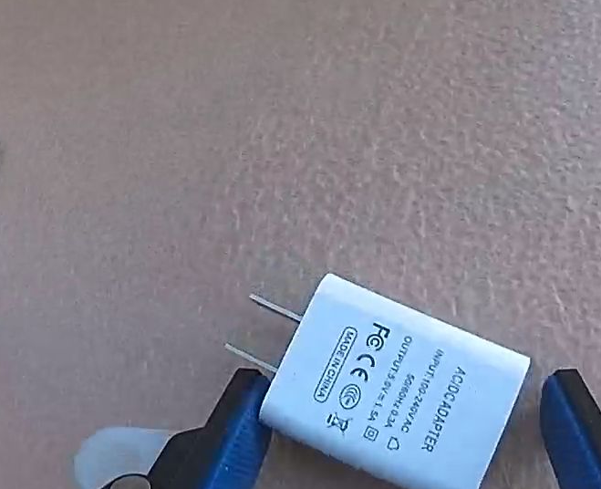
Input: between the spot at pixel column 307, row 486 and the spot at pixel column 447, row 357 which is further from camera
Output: the spot at pixel column 307, row 486
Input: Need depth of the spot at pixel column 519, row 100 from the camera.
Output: around 5.8 in
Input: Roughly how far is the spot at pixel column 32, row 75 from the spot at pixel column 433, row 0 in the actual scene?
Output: around 6.2 in
